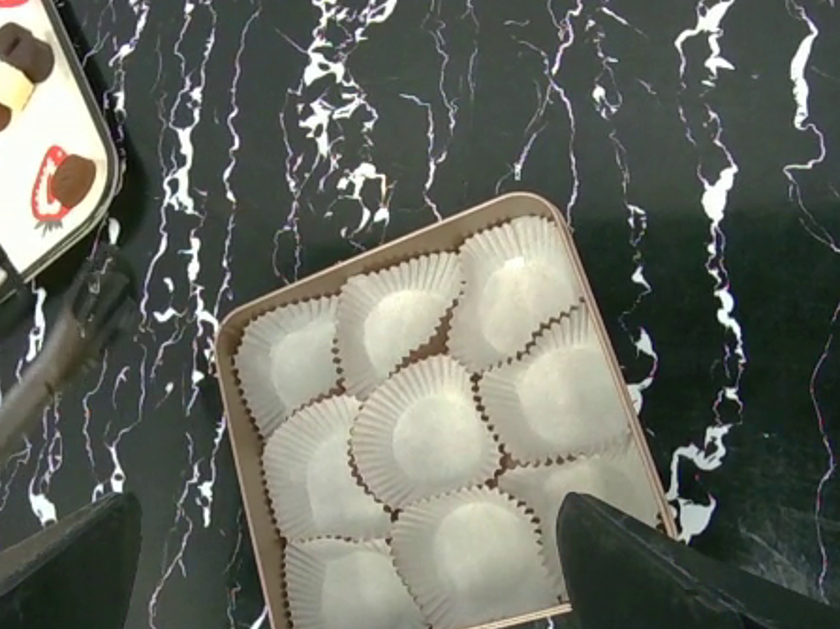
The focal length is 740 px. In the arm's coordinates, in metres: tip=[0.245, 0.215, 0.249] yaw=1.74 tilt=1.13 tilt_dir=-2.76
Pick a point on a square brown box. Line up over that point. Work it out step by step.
Square brown box: at (446, 235)
Where the gripper would land: (534, 546)
Offset right in the picture ≈ -0.032 m
Offset up in the picture ≈ 0.153 m
Picture right, in the arm's axes = (cos(yaw), sin(yaw)) = (cos(1.74), sin(1.74)) = (-0.168, 0.986)
Picture up, in the arm's axes = (-sin(yaw), cos(yaw)) = (-0.986, -0.168)
Move = offset right × picture right + offset up × picture up = -0.032 × (-0.168, 0.986) + 0.153 × (-0.986, -0.168) = (-0.145, -0.057) m
Goal = tip + move = (0.245, 0.215) + (-0.145, -0.057) = (0.100, 0.158) m
Length of the move = √((-0.145)² + (-0.057)²) = 0.156 m
Lined up to begin with (within 0.02 m)? 0.156 ≥ 0.02, so no
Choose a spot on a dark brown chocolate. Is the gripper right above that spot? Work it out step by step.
Dark brown chocolate: at (74, 179)
Where the gripper would land: (534, 546)
Offset right in the picture ≈ -0.303 m
Offset up in the picture ≈ 0.259 m
Picture right, in the arm's axes = (cos(yaw), sin(yaw)) = (cos(1.74), sin(1.74)) = (-0.168, 0.986)
Picture up, in the arm's axes = (-sin(yaw), cos(yaw)) = (-0.986, -0.168)
Move = offset right × picture right + offset up × picture up = -0.303 × (-0.168, 0.986) + 0.259 × (-0.986, -0.168) = (-0.204, -0.342) m
Goal = tip + move = (0.245, 0.215) + (-0.204, -0.342) = (0.041, -0.127) m
Length of the move = √((-0.204)² + (-0.342)²) = 0.398 m
Lined up (within 0.02 m)? 0.398 ≥ 0.02, so no
